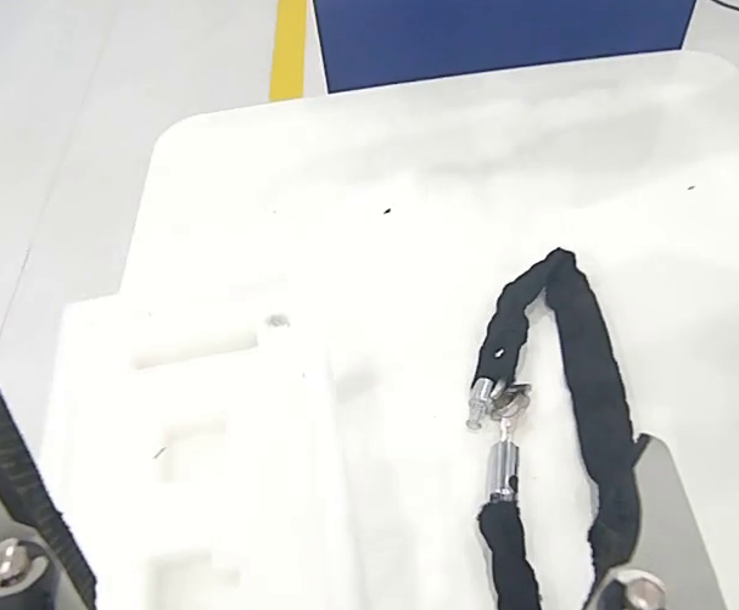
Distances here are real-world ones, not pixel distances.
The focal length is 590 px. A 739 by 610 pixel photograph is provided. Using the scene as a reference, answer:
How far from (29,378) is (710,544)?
1304 mm

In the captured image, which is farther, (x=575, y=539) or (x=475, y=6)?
(x=475, y=6)

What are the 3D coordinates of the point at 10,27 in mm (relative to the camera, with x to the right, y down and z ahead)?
(-1371, -1066, 2286)

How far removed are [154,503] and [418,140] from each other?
42.2 centimetres

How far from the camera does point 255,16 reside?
209.5 centimetres

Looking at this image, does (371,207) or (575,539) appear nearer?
(575,539)

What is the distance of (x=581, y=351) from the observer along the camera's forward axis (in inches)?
16.05

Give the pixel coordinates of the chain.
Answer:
[603,415]

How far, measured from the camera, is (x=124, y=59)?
6.625 ft

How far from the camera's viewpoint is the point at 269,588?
30.0cm

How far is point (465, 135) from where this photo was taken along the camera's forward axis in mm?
598

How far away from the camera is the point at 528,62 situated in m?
0.71

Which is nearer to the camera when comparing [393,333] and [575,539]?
[575,539]

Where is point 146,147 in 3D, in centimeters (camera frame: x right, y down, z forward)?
(-63.2, -44.4, 170.2)

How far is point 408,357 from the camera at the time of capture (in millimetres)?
438

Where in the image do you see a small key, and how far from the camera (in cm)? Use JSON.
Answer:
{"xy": [507, 401], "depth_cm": 39.6}

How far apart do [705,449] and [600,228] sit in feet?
0.67

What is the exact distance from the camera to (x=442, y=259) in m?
0.50

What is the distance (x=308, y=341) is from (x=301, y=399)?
0.05 metres
